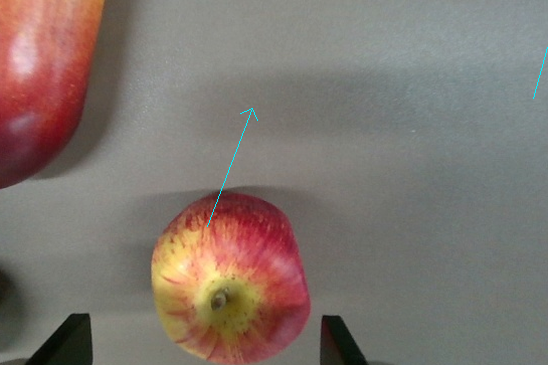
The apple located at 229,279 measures 6.1cm across.
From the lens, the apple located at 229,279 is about 15.1cm away.
